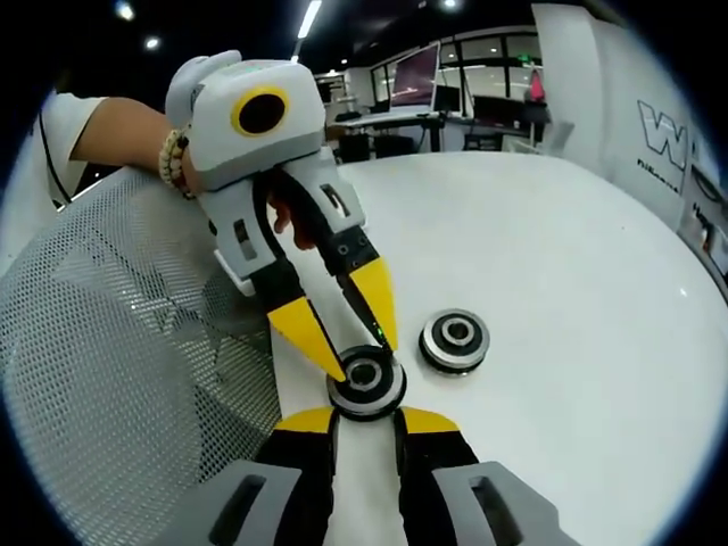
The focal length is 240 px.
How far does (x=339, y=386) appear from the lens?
12.3cm

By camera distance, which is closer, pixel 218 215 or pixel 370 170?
pixel 218 215

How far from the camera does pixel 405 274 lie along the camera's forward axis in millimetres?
210

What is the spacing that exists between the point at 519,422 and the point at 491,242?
7.44 inches

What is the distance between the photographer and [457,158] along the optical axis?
523mm

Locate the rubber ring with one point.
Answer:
(398, 393)

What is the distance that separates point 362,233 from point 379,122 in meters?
0.578

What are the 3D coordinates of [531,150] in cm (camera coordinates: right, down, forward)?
(126.0, -105.2, 129.8)

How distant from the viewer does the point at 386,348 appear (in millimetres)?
126

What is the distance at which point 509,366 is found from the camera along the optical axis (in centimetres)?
13.3

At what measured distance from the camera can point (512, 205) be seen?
305mm

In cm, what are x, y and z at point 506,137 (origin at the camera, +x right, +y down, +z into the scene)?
(127.3, -137.8, 160.1)

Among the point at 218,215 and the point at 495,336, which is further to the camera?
the point at 495,336

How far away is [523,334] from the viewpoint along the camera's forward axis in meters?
0.149

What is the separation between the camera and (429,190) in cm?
35.4

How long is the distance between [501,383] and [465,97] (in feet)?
14.338

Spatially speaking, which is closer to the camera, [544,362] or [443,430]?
[443,430]

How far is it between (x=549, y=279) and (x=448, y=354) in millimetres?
151
